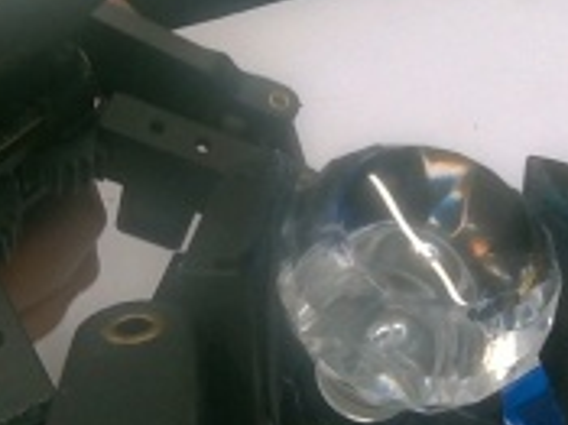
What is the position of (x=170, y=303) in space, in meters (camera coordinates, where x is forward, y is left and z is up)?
(0.078, 0.012, -0.010)

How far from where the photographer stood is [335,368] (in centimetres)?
8.8

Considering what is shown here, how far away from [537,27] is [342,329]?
39.2cm

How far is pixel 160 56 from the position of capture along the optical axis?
15.7 cm

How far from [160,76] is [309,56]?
275mm

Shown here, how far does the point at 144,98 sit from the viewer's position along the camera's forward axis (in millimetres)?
163

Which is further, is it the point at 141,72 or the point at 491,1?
the point at 491,1

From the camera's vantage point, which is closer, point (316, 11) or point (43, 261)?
point (43, 261)

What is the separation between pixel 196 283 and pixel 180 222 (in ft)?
0.310

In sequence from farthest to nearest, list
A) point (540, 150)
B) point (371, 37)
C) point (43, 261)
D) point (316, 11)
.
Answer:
point (316, 11) > point (371, 37) > point (540, 150) > point (43, 261)

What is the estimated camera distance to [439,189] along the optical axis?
0.302 ft

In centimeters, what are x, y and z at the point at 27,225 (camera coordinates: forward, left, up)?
(15.8, 5.5, -0.3)

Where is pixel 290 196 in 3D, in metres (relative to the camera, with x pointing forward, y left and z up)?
(0.097, -0.001, 0.002)

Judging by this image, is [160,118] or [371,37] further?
[371,37]

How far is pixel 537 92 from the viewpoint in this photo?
14.72 inches

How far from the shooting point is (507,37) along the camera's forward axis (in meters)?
0.421

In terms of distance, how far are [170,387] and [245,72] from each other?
0.114 m

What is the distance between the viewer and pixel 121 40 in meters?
0.154

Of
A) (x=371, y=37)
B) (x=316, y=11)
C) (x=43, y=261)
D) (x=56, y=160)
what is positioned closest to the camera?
(x=56, y=160)

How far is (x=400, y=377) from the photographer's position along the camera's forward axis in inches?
3.42

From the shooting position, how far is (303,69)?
1.358 ft

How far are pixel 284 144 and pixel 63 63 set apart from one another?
5.5 cm
